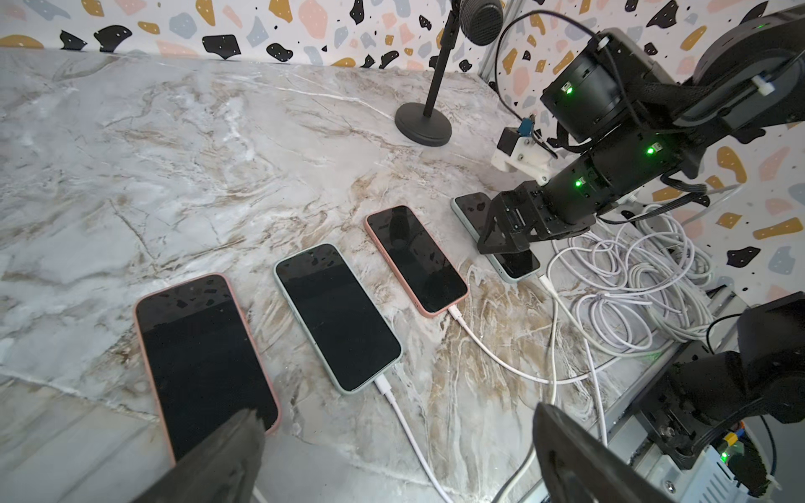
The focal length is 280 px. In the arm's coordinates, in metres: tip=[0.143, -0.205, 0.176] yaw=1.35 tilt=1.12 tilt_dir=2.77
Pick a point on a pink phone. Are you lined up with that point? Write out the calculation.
Pink phone: at (434, 285)
Going straight down, the gripper lands at: (336, 456)
Gap right in the image ≈ 0.092 m
Gap up in the image ≈ 0.158 m
Image right, in the arm's axes = (cos(yaw), sin(yaw)) = (cos(1.35), sin(1.35)) = (0.219, 0.976)
Image up, in the arm's axes = (-sin(yaw), cos(yaw)) = (-0.976, 0.219)
Move = gap right * image right + gap up * image up = 0.092 * (0.219, 0.976) + 0.158 * (-0.976, 0.219) = (-0.134, 0.124) m
Target = tip + move = (0.143, -0.205) + (-0.134, 0.124) = (0.009, -0.081) m
Distance to move = sqrt((-0.134)^2 + 0.124^2) = 0.183 m
Lined up (within 0.02 m)? 0.183 >= 0.02, so no
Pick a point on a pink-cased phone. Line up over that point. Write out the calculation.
Pink-cased phone: at (152, 294)
Going straight down, the gripper lands at: (336, 456)
Gap right in the image ≈ -0.172 m
Gap up in the image ≈ 0.107 m
Image right, in the arm's axes = (cos(yaw), sin(yaw)) = (cos(1.35), sin(1.35)) = (0.219, 0.976)
Image up, in the arm's axes = (-sin(yaw), cos(yaw)) = (-0.976, 0.219)
Move = gap right * image right + gap up * image up = -0.172 * (0.219, 0.976) + 0.107 * (-0.976, 0.219) = (-0.142, -0.144) m
Target = tip + move = (0.143, -0.205) + (-0.142, -0.144) = (0.001, -0.349) m
Distance to move = sqrt((-0.142)^2 + (-0.144)^2) = 0.202 m
Lined up already (within 0.02 m)? 0.202 >= 0.02, so no
